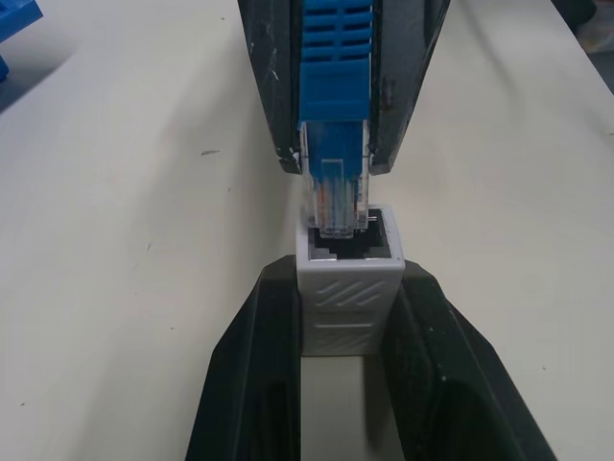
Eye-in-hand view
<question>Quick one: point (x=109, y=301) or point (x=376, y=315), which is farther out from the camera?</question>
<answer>point (x=109, y=301)</answer>
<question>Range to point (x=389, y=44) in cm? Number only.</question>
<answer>6.3</answer>
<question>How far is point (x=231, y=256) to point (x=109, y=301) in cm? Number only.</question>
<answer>3.6</answer>
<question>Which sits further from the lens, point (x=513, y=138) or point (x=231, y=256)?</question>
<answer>point (x=513, y=138)</answer>
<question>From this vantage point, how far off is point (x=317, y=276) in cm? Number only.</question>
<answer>7.1</answer>
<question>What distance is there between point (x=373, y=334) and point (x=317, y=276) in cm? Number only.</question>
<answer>2.3</answer>
